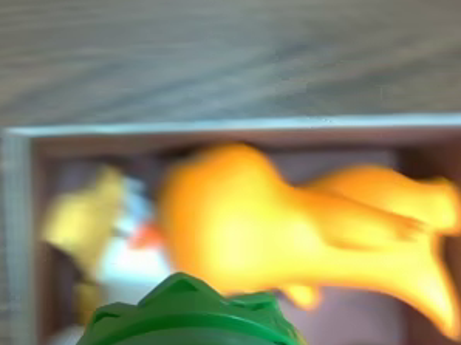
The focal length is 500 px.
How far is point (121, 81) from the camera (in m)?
0.27
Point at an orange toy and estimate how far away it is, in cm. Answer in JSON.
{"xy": [262, 234], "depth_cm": 20.4}
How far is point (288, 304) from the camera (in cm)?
27.7
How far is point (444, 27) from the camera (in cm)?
28.9
